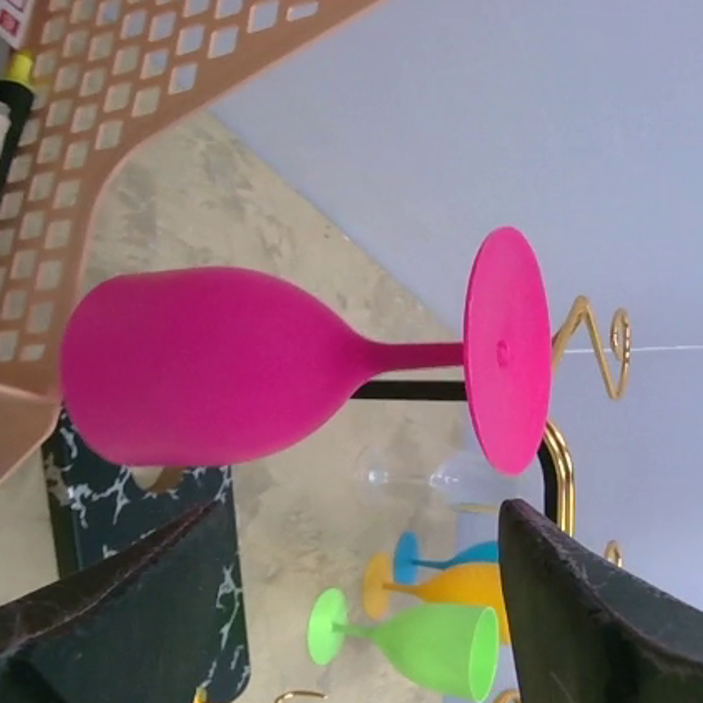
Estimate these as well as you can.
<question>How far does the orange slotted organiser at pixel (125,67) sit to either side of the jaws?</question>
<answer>Approximately 12.1 cm to the left.</answer>
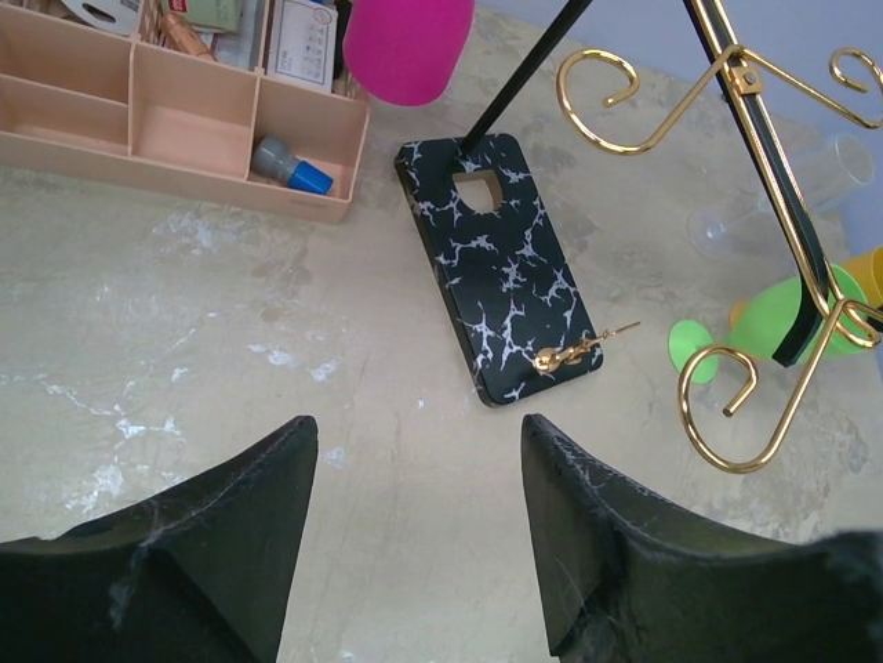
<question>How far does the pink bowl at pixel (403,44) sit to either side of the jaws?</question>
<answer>Approximately 1.9 cm to the left.</answer>
